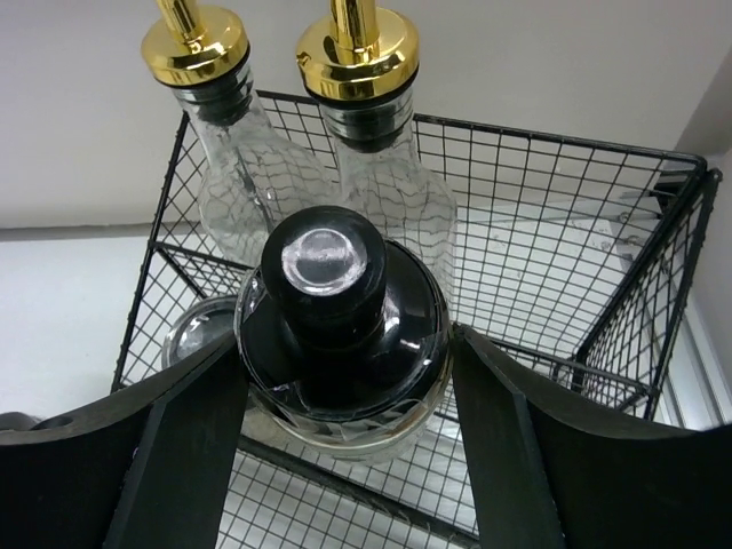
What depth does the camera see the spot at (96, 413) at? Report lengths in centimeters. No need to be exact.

7 cm.

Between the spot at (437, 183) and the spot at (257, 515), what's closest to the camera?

The spot at (257, 515).

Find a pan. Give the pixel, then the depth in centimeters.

Not in view.

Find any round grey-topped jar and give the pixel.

(196, 336)

